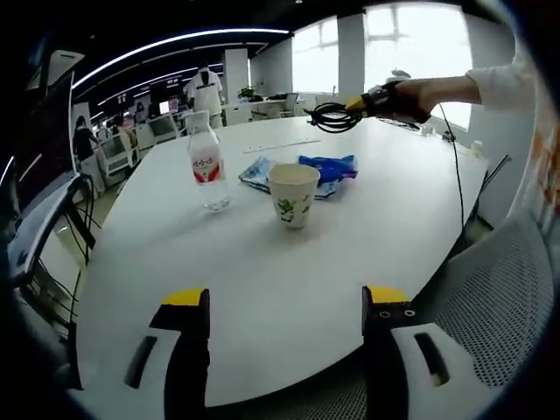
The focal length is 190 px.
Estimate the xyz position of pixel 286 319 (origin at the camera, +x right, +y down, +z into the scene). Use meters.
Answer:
(0.001, 0.116, 0.167)

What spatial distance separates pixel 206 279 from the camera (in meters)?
0.206

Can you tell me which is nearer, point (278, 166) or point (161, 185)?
point (278, 166)

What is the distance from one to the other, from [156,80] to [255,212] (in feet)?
20.856

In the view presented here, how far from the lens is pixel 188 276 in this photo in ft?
0.682

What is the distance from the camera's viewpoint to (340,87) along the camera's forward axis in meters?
2.804

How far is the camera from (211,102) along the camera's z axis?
222.2cm

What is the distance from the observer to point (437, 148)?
761mm

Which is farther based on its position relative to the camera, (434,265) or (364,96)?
(364,96)

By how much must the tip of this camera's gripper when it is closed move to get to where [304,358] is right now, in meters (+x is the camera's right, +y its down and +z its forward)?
(0.020, 0.092, 0.007)

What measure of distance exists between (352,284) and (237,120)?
337.2 cm

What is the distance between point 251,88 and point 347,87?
6.259ft

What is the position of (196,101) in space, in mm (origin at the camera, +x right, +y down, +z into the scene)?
(-1309, -1560, 2158)

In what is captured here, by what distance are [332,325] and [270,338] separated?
65 millimetres

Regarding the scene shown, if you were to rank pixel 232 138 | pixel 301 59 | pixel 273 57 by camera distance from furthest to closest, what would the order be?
1. pixel 273 57
2. pixel 301 59
3. pixel 232 138

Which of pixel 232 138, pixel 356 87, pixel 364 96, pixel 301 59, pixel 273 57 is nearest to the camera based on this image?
pixel 364 96

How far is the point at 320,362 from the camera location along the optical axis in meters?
0.126

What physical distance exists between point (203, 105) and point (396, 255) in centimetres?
285.7

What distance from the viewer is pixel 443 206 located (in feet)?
1.035

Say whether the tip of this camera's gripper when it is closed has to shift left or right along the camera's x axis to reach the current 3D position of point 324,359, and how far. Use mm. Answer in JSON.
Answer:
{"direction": "right", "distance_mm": 39}

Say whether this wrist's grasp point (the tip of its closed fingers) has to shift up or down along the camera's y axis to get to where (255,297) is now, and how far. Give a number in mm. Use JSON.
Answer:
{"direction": "down", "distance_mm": 51}

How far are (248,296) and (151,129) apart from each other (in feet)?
9.329

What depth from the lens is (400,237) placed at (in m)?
0.253

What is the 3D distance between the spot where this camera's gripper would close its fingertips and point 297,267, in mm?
103

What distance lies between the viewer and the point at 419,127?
1.273 metres

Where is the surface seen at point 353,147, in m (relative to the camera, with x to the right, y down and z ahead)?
(0.244, -0.219, 0.612)
